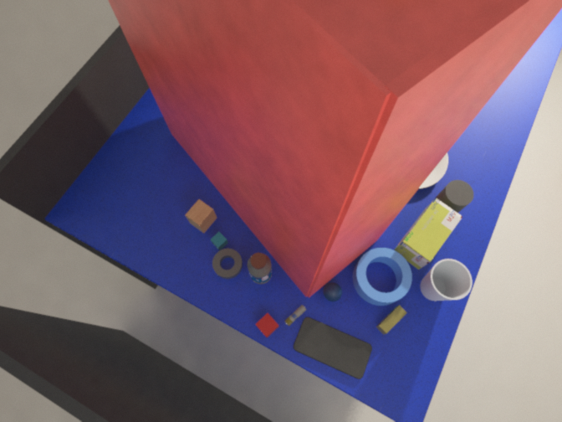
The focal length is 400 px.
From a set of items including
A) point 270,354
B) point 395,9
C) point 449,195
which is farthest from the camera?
point 270,354

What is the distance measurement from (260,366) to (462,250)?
104.7 cm

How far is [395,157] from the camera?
1.058 feet

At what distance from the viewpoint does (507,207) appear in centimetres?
188.9

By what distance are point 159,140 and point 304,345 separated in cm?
59.6

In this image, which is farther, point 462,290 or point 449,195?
point 449,195

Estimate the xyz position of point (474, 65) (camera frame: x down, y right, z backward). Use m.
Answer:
(-0.096, 0.128, -0.264)

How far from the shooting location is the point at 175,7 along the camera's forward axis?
0.394 m

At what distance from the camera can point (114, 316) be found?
1707 millimetres

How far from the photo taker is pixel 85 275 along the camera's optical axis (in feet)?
5.809

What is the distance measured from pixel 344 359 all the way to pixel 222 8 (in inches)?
27.41

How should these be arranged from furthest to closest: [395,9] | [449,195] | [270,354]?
1. [270,354]
2. [449,195]
3. [395,9]

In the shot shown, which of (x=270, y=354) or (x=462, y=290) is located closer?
(x=462, y=290)

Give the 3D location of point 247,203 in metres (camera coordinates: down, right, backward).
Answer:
(-0.013, -0.063, -0.741)

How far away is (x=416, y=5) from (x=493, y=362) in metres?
1.786

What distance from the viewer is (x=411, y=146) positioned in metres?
0.332

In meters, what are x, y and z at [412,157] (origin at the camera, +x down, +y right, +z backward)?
(-0.050, 0.125, -0.378)

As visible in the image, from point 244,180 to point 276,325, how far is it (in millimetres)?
331

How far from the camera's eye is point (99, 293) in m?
1.742

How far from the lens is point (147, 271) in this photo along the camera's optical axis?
0.876 m

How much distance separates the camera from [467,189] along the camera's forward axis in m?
0.864

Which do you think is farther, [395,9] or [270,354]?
[270,354]

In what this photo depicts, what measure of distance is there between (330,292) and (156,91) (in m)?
0.533
